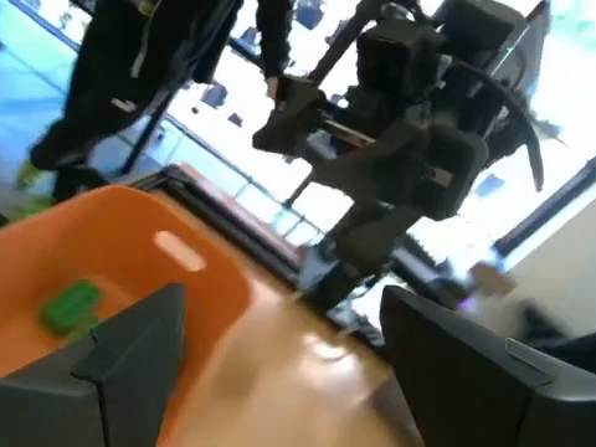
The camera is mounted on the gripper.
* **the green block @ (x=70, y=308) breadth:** 3.5 centimeters
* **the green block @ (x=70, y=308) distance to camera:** 36.6 centimeters
